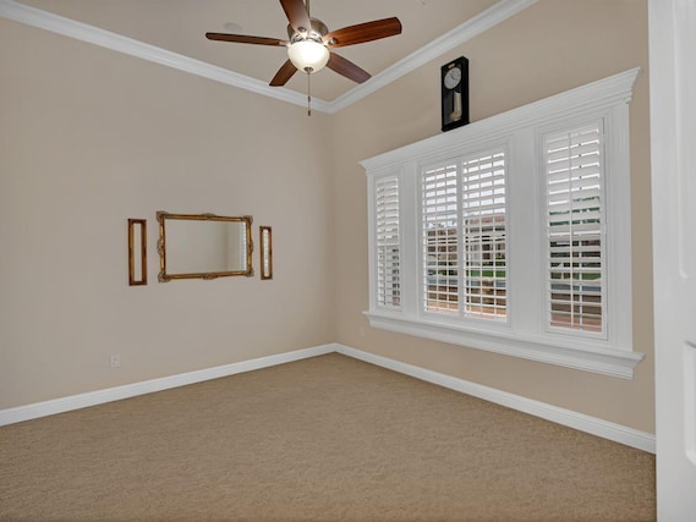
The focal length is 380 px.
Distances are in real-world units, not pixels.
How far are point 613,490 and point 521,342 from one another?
115 centimetres

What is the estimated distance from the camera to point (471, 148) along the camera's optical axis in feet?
11.1

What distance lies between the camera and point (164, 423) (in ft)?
10.1

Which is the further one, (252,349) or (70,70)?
(252,349)

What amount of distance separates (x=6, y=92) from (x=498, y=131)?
407cm

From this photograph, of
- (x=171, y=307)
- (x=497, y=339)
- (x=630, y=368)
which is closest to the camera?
(x=630, y=368)

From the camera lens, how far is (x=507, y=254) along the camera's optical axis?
3111 millimetres

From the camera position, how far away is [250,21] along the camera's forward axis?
332cm

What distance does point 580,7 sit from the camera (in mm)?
2696

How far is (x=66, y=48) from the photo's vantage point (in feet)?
11.1

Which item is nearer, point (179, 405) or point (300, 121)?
point (179, 405)

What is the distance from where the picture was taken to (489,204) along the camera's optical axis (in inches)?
129

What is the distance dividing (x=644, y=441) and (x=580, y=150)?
6.56 ft

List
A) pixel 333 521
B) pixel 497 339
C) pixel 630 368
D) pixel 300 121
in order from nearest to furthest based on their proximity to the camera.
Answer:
pixel 333 521
pixel 630 368
pixel 497 339
pixel 300 121

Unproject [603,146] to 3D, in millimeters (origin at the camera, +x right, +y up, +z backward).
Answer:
(1759, 790, -2556)

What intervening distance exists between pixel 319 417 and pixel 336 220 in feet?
9.06

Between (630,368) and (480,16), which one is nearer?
(630,368)

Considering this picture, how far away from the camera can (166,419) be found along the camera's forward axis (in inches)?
124

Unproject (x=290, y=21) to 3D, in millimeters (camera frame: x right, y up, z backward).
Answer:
(-353, 1480, -2331)

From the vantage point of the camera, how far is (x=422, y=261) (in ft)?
12.8

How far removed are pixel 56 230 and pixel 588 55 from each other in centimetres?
448

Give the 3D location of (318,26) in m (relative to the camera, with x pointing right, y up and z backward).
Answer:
(-0.19, 1.53, -2.45)

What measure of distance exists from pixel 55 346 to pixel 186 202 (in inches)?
68.7
